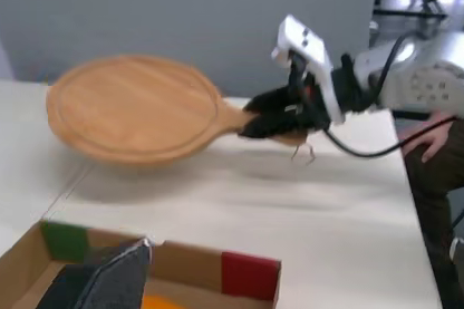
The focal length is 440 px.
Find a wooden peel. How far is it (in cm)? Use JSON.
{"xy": [132, 109], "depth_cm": 50.0}
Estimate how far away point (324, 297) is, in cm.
37.9
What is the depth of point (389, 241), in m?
0.440
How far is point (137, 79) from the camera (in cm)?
53.0
